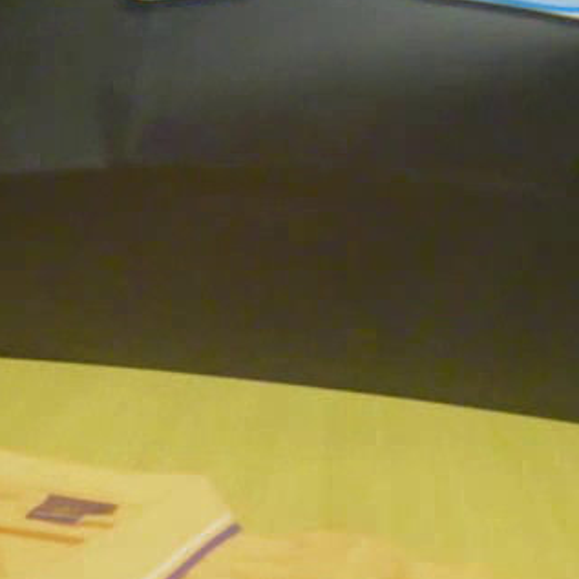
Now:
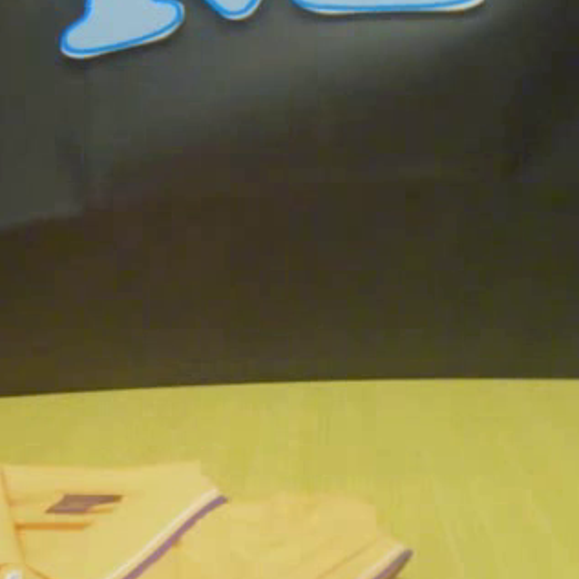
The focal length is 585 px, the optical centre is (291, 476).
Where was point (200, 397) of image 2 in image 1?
[209, 390]
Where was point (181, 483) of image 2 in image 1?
[190, 501]
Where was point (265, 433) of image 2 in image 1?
[281, 446]
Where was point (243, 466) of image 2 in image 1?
[256, 484]
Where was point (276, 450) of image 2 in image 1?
[293, 468]
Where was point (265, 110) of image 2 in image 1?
[345, 85]
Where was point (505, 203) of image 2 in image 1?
out of view
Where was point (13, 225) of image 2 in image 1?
[34, 170]
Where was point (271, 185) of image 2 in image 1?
[334, 168]
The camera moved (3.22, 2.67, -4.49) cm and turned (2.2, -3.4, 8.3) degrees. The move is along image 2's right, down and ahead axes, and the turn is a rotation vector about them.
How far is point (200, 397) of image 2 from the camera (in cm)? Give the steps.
Match in image 1: (209, 390)
Lens distortion: too large to triangulate
Depth ≈ 49.2 cm
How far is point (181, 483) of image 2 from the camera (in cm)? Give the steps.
Match in image 1: (190, 501)
Lens distortion: small
With the camera's turn undone = (190, 501) rotated by (-2.2, 3.4, -8.3) degrees = (231, 535)
Shift in y = 535 - 483 = 52 px
Pixels from centre = 535 - 476 = 59 px
Depth = (focal length · move down - pixels from centre · move ahead) / shift = (585 · 2.67 - 59 · (-4.49)) / 52 = (1561.95 - (-264.91)) / 52 = 1826.86 / 52 = 35.1 cm
